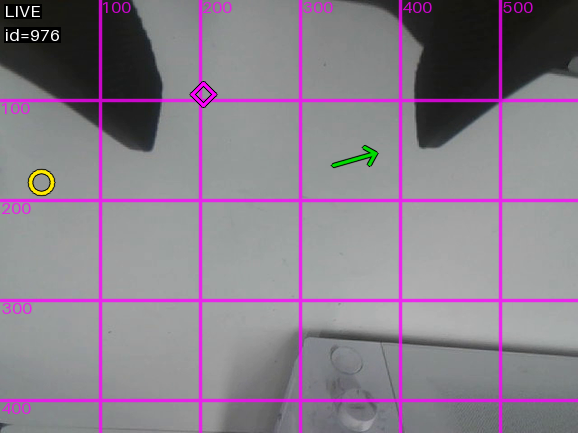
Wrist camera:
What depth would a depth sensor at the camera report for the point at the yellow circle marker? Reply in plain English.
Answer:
The distance between the lens and the point at the yellow circle marker is 38.7 cm.
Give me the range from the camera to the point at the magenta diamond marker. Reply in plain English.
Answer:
The distance from the camera to the point at the magenta diamond marker is 34.5 cm.
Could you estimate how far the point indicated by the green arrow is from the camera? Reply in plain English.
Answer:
The range from the camera to the point indicated by the green arrow is 38.7 cm.
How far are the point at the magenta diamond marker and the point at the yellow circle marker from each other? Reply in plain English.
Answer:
The real-world distance between the point at the magenta diamond marker and the point at the yellow circle marker is approximately 16.4 cm.
